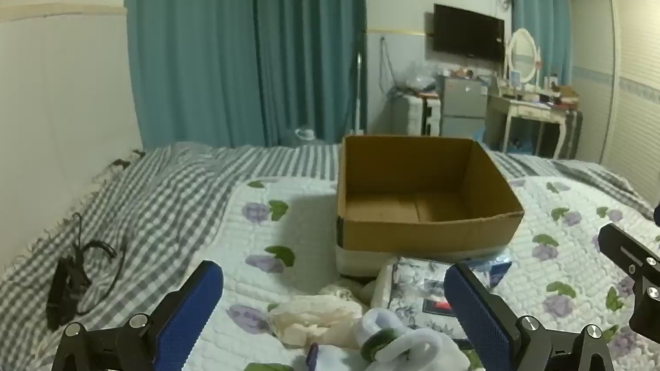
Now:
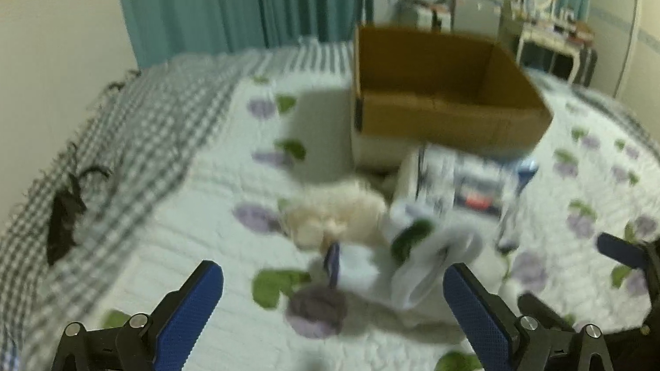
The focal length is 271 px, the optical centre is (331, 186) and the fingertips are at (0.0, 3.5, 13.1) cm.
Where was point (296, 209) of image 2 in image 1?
[283, 314]
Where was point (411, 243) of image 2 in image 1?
[378, 347]
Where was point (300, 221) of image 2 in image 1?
[286, 324]
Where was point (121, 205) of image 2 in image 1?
[125, 290]
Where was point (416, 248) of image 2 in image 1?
[382, 351]
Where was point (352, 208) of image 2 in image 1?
[331, 316]
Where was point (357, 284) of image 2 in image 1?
out of view
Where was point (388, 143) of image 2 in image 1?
[368, 255]
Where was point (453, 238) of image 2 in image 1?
[412, 344]
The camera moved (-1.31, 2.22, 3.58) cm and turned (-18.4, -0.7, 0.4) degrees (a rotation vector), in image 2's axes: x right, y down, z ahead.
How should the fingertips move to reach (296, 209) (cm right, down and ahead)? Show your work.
In image 1: (283, 314)
Lens distortion: too large to triangulate
Depth ≈ 22.0 cm
Right of the camera = (x - centre x) * depth / focal length = (296 - 331) * 22.0 / 271 = -2.8 cm
Down from the camera = (y - centre y) * depth / focal length = (209 - 186) * 22.0 / 271 = 1.9 cm
Offset = (right, down, depth) - fingertips = (-2.8, 1.9, 22.0) - (0.0, 3.5, 13.1) = (-2.8, -1.6, 8.9) cm
Between the fingers? no
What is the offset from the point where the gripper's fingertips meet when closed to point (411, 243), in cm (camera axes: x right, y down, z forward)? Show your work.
In image 1: (378, 347)
Lens distortion: too large to triangulate
Depth ≈ 15.8 cm
Right of the camera ≈ 4.9 cm
Down from the camera ≈ 3.5 cm
Offset = (right, down, depth) - fingertips = (4.9, 3.5, 15.8) - (0.0, 3.5, 13.1) = (4.9, 0.0, 2.7) cm
Between the fingers? no
